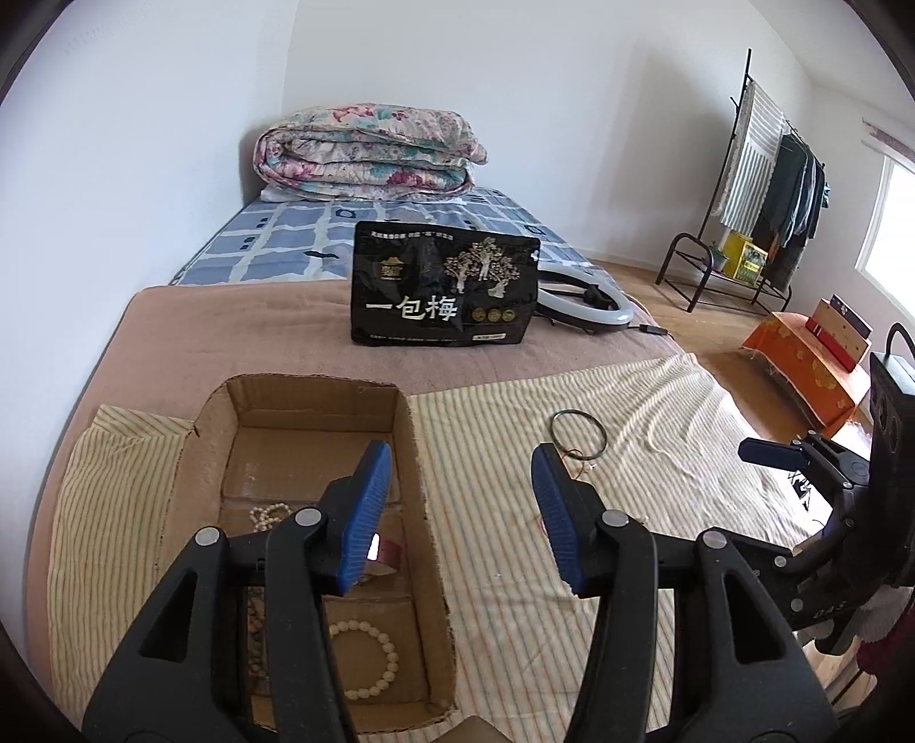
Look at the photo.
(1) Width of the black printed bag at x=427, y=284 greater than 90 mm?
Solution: yes
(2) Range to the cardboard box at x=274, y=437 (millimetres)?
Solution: I'd say 289 mm.
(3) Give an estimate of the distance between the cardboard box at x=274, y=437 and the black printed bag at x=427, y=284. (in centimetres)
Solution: Best guess: 24.5 cm.
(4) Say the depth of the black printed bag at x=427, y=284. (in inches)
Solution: About 16.4 in from the camera.
